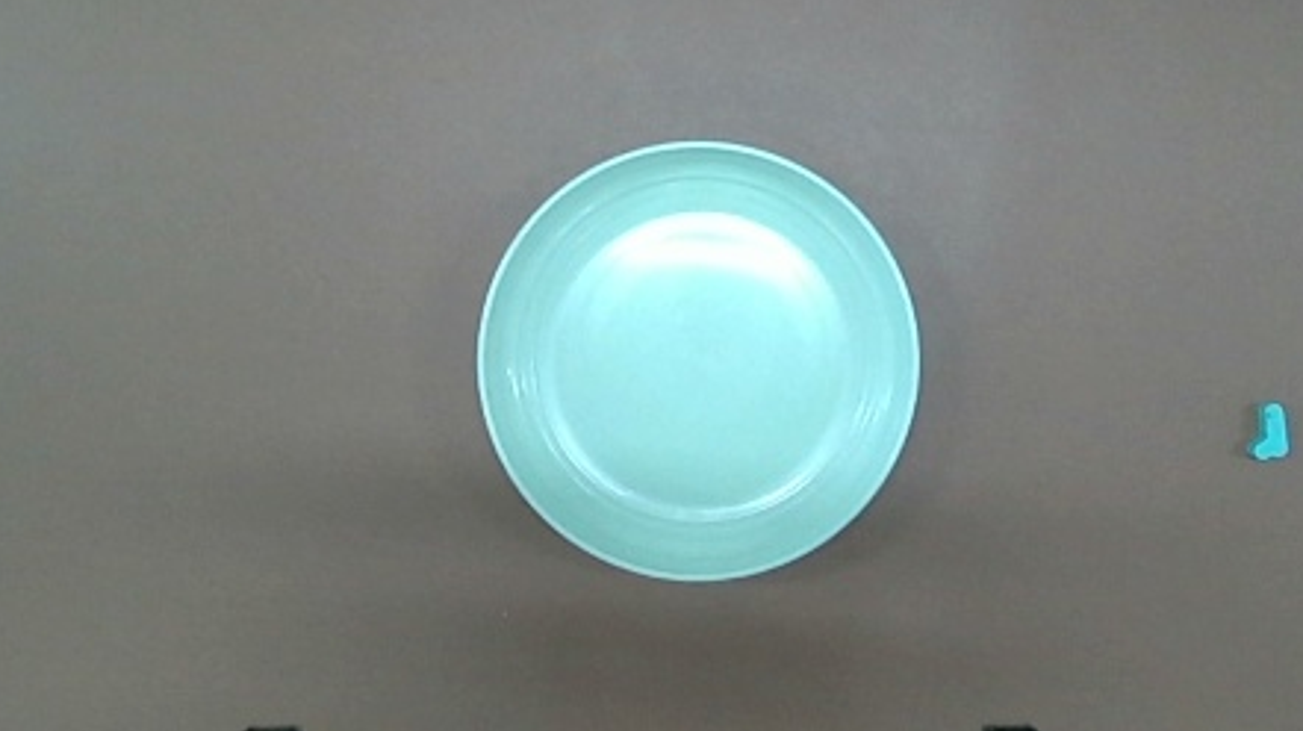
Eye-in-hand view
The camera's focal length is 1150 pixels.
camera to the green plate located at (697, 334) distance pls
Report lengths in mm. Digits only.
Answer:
529
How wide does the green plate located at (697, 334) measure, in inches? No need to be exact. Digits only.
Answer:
8
